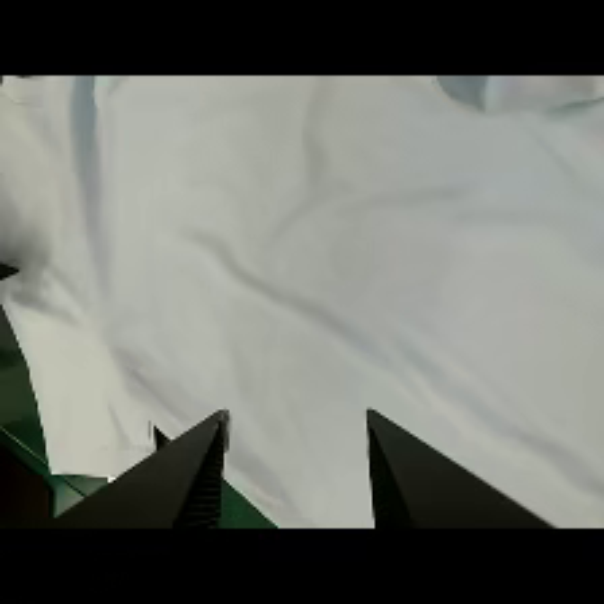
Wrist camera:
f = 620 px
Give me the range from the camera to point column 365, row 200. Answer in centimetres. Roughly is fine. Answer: 35 cm
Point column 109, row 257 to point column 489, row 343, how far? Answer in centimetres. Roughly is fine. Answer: 32 cm
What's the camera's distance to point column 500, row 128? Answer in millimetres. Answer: 296 mm
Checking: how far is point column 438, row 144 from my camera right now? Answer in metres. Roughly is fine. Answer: 0.32 m
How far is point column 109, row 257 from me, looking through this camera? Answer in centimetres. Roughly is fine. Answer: 51 cm
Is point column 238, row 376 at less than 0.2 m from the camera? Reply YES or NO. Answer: NO
